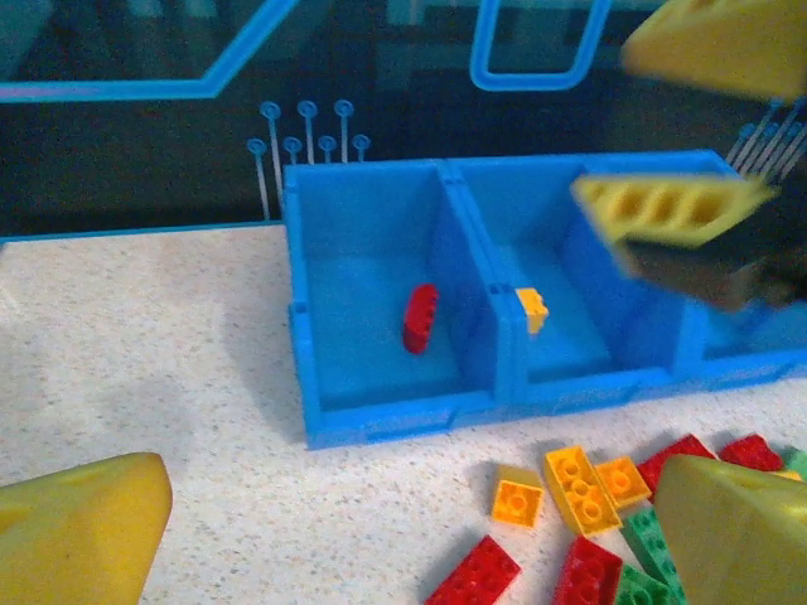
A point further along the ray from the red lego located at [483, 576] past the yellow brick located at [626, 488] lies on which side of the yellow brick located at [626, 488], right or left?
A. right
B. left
A.
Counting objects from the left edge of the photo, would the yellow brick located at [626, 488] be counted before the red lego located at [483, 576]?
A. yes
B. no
B.
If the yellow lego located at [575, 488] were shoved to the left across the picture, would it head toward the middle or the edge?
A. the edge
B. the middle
B.
